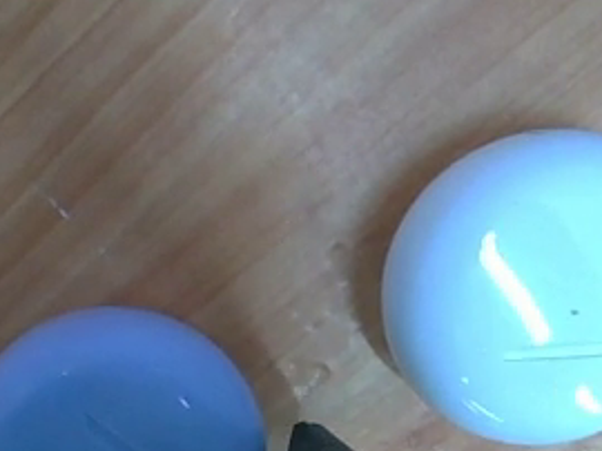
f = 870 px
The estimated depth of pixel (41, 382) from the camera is 4.9in.
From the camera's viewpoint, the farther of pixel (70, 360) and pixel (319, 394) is pixel (319, 394).
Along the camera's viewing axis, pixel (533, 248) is 5.2in out.
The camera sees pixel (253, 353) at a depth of 5.9in.
